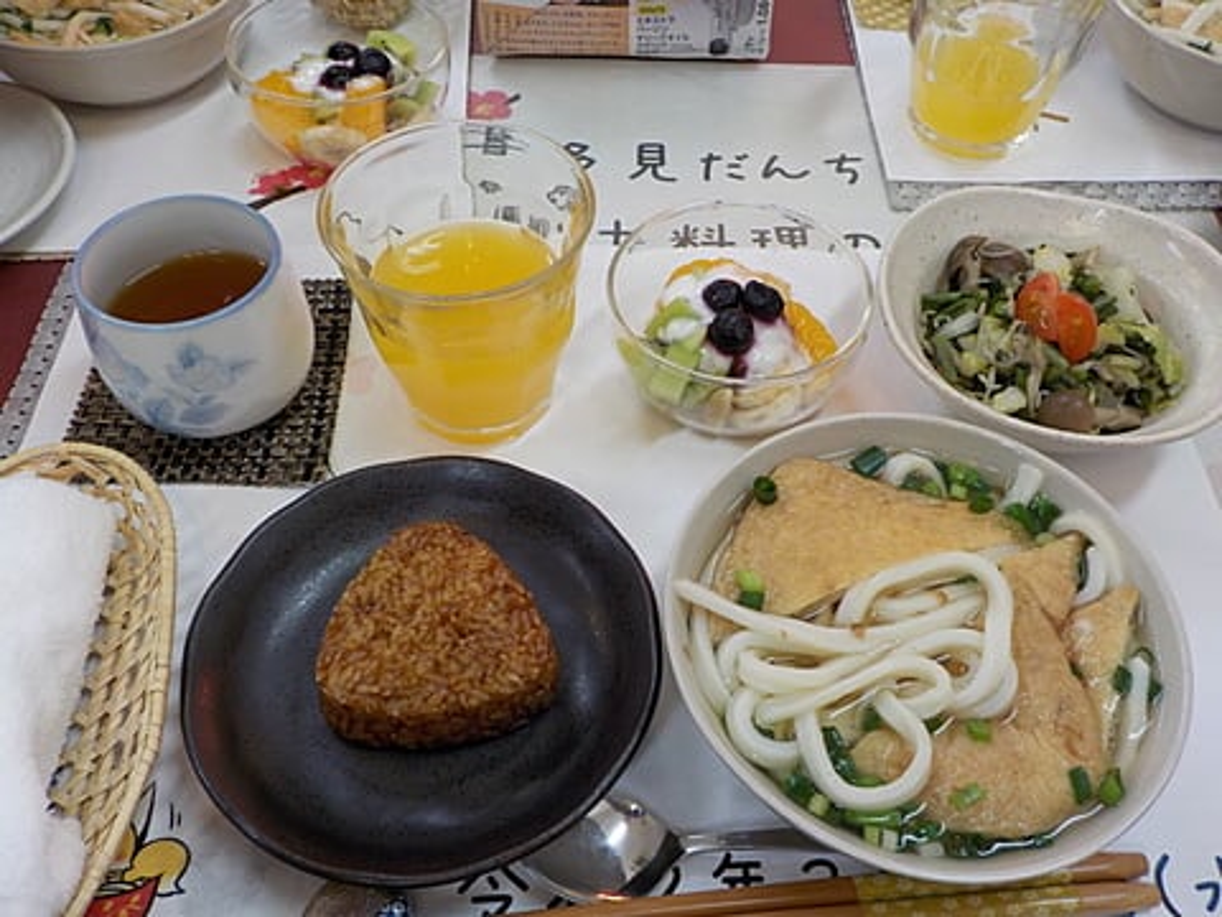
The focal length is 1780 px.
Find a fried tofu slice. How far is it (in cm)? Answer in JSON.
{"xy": [843, 533], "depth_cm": 55.1}
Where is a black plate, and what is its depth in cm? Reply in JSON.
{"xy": [416, 788], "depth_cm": 52.6}
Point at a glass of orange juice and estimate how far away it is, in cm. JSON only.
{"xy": [464, 266], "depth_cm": 62.6}
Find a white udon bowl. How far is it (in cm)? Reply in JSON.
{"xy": [1004, 467], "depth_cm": 57.4}
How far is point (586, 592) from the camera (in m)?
0.563
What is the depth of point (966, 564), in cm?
53.7
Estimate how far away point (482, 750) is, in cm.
53.4
